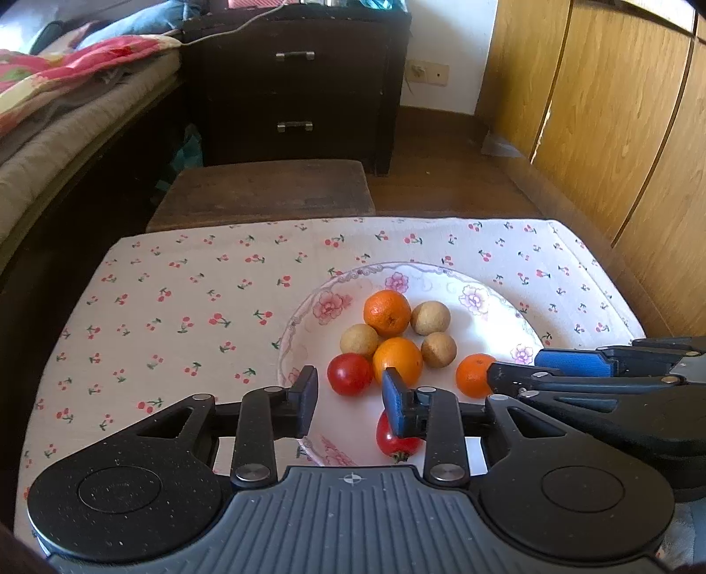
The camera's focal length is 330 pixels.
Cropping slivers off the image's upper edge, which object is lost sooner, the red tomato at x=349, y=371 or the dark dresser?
the dark dresser

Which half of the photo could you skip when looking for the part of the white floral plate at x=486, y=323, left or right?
left

